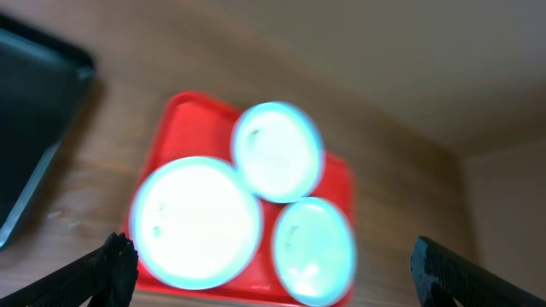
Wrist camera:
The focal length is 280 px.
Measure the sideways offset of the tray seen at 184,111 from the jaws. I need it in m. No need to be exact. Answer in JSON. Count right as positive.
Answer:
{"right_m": -0.14}
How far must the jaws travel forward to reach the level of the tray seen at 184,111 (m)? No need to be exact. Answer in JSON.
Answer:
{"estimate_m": 0.36}
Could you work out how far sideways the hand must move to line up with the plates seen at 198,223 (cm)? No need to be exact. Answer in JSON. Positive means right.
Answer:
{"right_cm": -11}
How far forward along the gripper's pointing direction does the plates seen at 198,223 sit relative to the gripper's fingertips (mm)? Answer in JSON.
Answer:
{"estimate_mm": 245}
